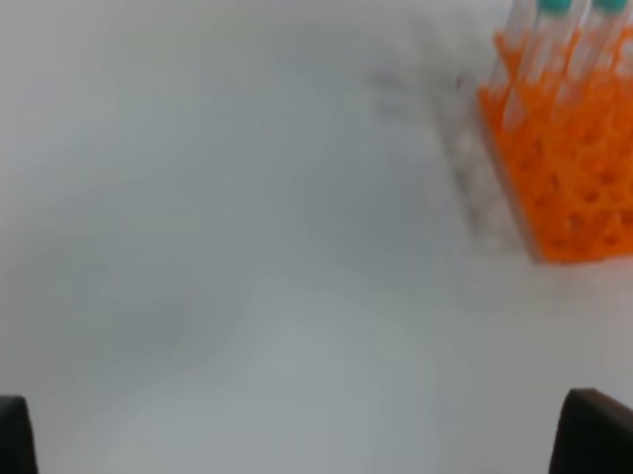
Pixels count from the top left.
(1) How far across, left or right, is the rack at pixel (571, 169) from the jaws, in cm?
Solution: right by 18.0 cm
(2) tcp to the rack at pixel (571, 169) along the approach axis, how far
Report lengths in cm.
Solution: 31.4 cm
